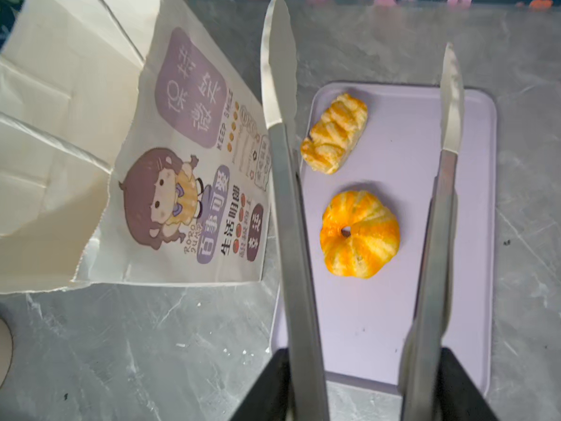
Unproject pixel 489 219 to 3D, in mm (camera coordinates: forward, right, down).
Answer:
(364, 269, 13)

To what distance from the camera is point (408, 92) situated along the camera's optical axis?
0.43 metres

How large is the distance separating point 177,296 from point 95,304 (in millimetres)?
129

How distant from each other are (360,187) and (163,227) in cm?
25.6

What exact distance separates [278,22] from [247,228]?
31.4cm

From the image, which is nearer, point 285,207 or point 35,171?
point 285,207

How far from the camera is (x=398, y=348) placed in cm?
38.4

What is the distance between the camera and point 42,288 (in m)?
0.26

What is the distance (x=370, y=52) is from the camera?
0.47 meters

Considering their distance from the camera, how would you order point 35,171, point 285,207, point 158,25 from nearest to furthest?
point 285,207
point 158,25
point 35,171

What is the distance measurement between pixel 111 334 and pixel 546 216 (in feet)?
2.02

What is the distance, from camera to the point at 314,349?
0.08 meters

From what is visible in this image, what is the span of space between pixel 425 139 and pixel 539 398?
1.061ft

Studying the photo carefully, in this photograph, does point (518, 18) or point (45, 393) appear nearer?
point (518, 18)

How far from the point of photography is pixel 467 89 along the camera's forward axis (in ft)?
1.30

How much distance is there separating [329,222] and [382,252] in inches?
3.35

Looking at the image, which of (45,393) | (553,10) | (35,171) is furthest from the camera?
(45,393)

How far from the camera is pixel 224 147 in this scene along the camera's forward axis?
353 millimetres

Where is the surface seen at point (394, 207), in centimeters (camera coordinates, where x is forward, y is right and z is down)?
(41.4, 15.8, -0.3)

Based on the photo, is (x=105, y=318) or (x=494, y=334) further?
(x=105, y=318)

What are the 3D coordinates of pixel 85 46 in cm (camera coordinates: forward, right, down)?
(32.7, -16.7, -14.0)

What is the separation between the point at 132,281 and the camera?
10.46 inches

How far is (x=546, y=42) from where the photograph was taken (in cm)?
37.3
